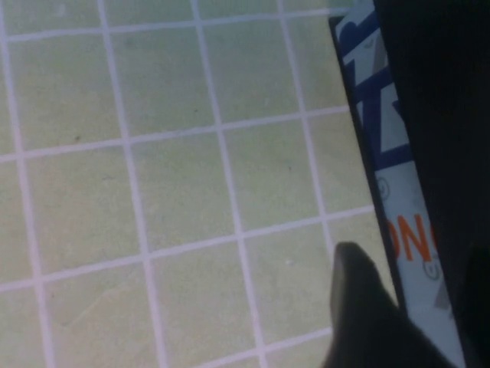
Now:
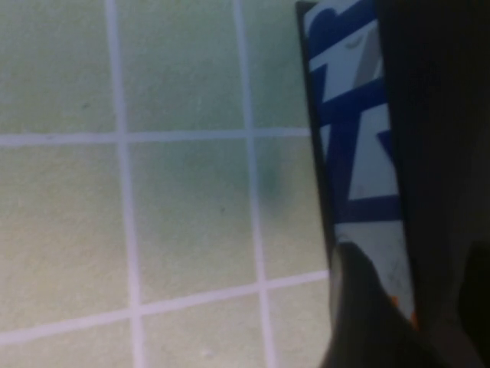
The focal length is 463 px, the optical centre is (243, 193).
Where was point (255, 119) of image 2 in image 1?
[307, 104]
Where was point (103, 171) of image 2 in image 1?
[211, 150]
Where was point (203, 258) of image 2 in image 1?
[280, 201]
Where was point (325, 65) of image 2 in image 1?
[353, 60]
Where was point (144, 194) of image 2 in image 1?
[237, 162]
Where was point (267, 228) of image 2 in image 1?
[323, 178]
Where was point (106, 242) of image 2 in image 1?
[218, 194]
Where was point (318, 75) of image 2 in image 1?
[349, 68]
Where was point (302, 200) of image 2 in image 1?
[347, 157]
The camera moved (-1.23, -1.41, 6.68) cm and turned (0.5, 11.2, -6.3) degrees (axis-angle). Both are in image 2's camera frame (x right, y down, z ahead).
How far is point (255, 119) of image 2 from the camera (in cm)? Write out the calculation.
In image 1: (307, 104)
Lens distortion: small
With the camera's turn undone = (307, 104) rotated by (-0.5, -11.2, 6.3) degrees = (225, 112)
Disparity in x = 225 - 255 = -30 px
Pixels from centre = 225 - 243 = -18 px
Depth = (focal length * move right - pixels from centre * move ahead) / disparity = (463 * (-1.23) - (-18) * 6.68) / (-30) = (-569.49 - (-120.24)) / (-30) = -449.25 / (-30) = 15.0 cm
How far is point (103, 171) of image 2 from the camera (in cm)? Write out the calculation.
In image 1: (211, 150)
Lens distortion: small
With the camera's turn undone = (211, 150) rotated by (-0.5, -11.2, 6.3) degrees = (123, 144)
Disparity in y = 144 - 171 = -27 px
Pixels from centre = 144 - 193 = -49 px
Depth = (focal length * move down - pixels from centre * move ahead) / disparity = (463 * (-1.41) - (-49) * 6.68) / (-27) = (-652.83 - (-327.32)) / (-27) = -325.51 / (-27) = 12.1 cm
